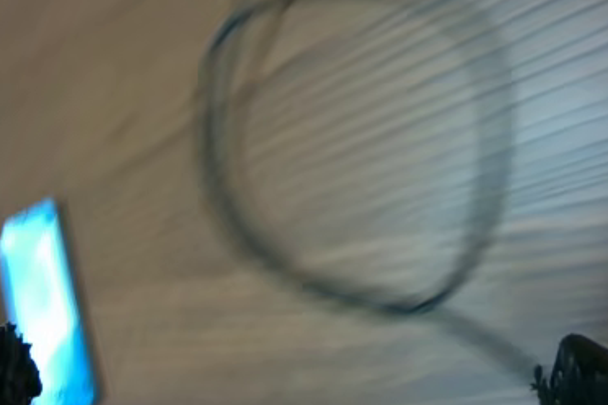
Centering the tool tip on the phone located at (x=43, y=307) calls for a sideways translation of 198 millimetres to the left.
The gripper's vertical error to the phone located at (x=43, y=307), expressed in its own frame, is 198 millimetres down.
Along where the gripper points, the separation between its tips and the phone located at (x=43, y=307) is 252 millimetres.
